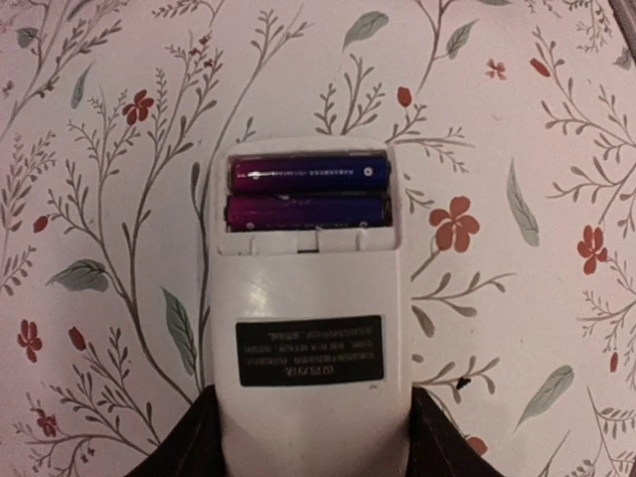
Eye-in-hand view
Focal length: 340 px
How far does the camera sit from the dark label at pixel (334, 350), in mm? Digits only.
81
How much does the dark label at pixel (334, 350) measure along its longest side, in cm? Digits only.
3.6
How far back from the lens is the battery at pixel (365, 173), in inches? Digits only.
3.6
